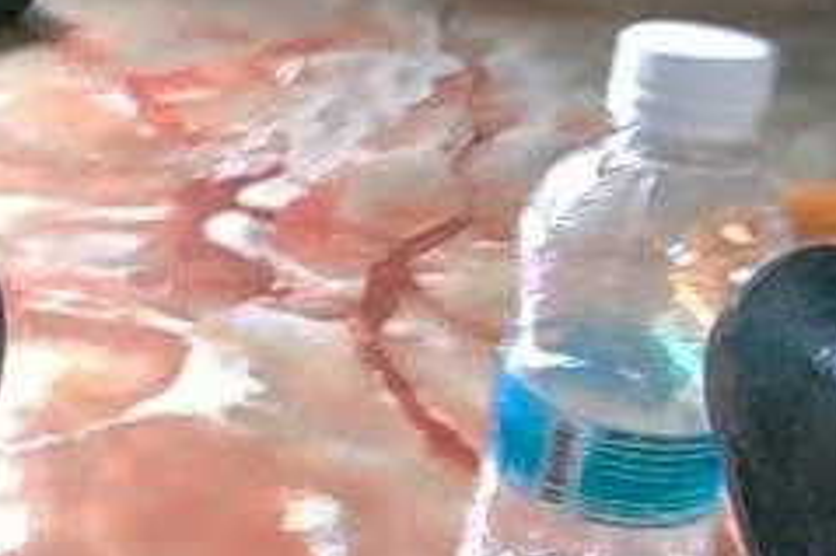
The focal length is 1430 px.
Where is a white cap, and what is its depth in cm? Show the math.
Pixel: (687, 78)
Endpoints: (615, 66), (766, 94)
Size in the image = √((766 - 615)² + (94 - 66)²) = 154 px
Actual size ≈ 2.7 cm
Depth = focal length × actual size / size in the image = 1430 × 2.7 / 154 = 25.1 cm
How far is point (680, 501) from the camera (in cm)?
27.4
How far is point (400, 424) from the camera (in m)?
0.377
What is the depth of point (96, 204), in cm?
50.0
